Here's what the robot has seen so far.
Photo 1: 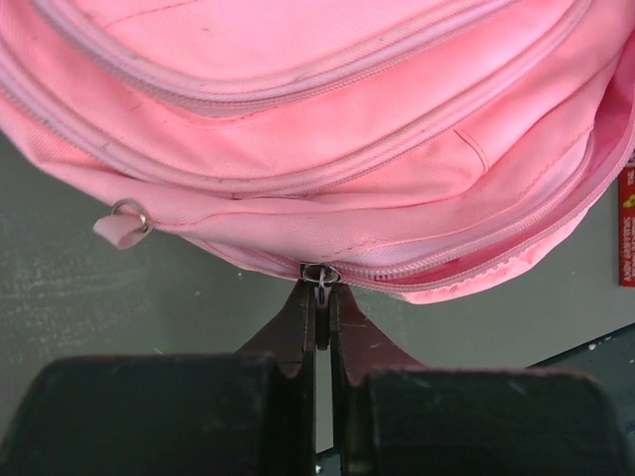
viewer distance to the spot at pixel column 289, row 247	12 cm
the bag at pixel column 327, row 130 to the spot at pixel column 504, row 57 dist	7 cm
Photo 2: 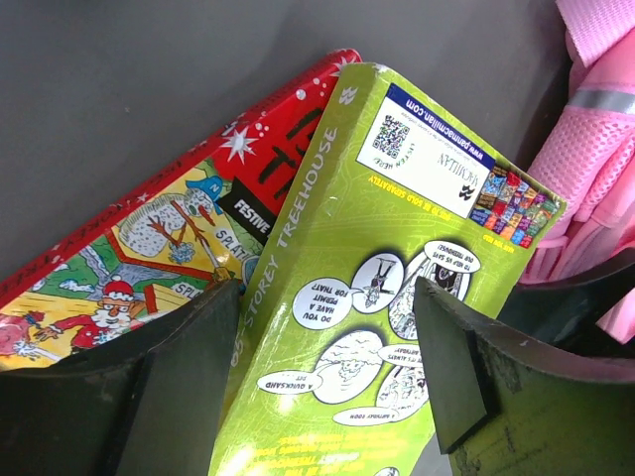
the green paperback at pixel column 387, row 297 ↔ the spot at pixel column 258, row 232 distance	6 cm
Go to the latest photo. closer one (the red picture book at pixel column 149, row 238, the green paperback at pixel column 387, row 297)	the red picture book
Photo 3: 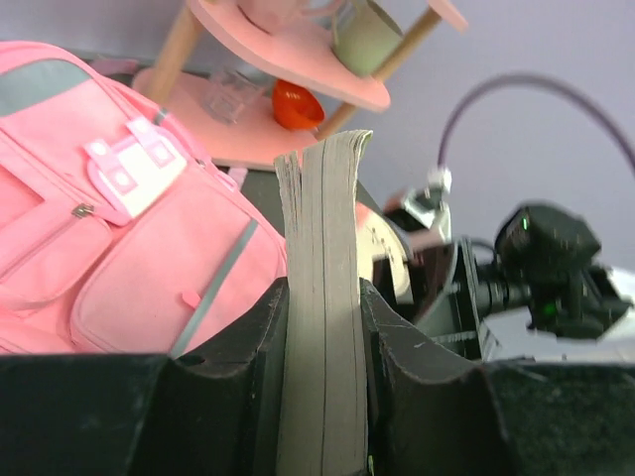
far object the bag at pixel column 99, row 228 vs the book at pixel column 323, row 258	the bag
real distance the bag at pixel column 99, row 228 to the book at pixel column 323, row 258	28 cm
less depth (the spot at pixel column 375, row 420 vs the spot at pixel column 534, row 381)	the spot at pixel column 534, row 381
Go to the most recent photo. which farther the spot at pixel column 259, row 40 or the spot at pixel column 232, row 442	the spot at pixel column 259, row 40
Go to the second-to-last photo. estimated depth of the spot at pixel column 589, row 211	22 cm
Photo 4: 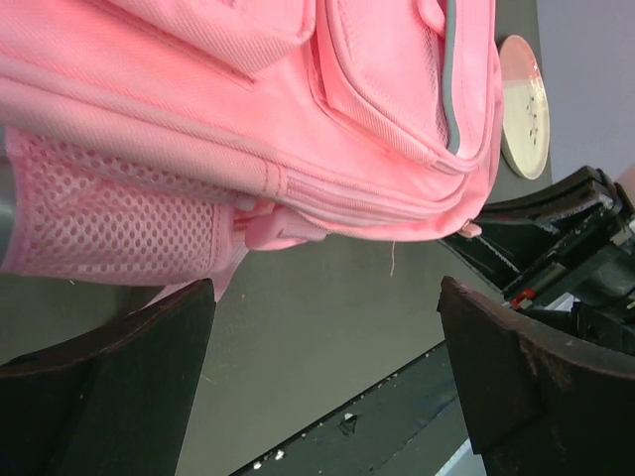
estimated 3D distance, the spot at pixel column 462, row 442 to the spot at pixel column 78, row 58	47 cm
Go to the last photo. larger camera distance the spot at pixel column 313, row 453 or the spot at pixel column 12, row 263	the spot at pixel column 313, row 453
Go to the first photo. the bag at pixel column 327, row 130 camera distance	13 cm
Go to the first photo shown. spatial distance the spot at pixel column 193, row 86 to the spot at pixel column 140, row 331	12 cm
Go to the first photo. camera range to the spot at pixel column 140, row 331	18 cm
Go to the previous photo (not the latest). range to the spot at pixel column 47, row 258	28 cm
